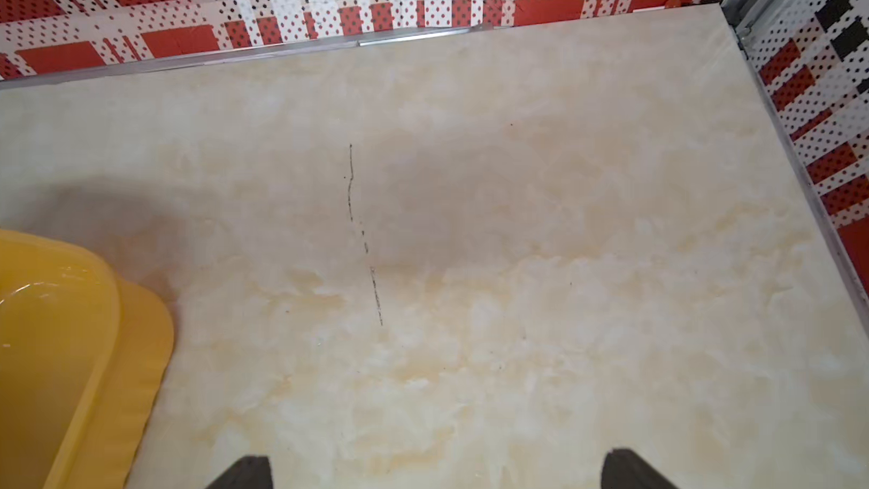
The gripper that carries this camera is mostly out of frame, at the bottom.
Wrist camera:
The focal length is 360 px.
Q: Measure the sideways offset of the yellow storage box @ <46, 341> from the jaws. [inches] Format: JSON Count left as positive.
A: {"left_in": 11.3}
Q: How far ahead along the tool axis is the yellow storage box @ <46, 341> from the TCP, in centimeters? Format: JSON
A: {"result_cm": 15.3}
